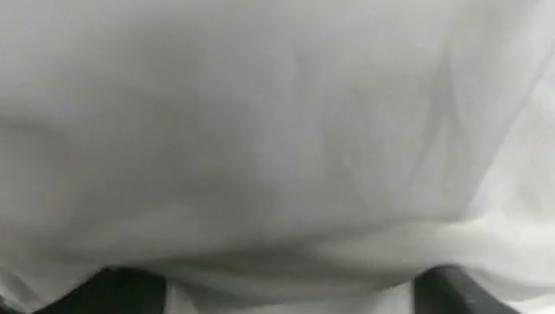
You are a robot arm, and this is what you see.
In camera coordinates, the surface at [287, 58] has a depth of 108 millimeters.
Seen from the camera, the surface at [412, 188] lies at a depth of 119 millimeters.
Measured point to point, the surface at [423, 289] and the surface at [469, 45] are 45 millimeters apart.
